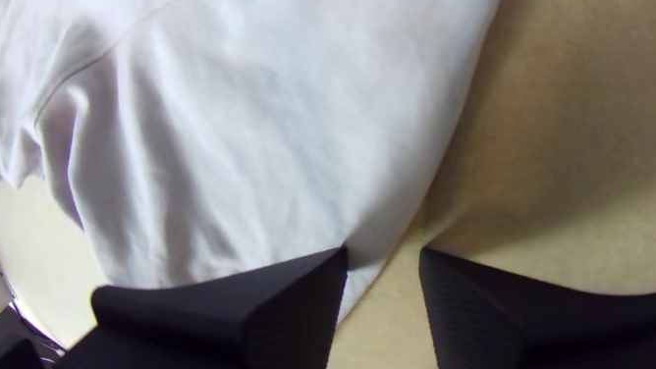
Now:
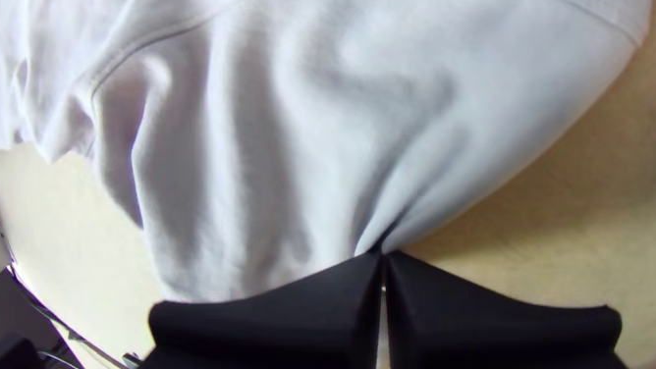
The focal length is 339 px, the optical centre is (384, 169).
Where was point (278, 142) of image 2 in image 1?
[172, 142]
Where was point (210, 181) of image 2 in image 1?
[133, 184]
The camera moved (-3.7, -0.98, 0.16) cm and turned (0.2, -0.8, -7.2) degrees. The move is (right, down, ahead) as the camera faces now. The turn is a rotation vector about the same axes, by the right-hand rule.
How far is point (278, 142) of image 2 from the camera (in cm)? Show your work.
Match in image 1: (172, 142)
Lens distortion: too large to triangulate
Depth by eye ≈ 9.8 cm
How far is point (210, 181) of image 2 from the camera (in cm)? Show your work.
Match in image 1: (133, 184)
Lens distortion: too large to triangulate
Depth by eye ≈ 10.6 cm
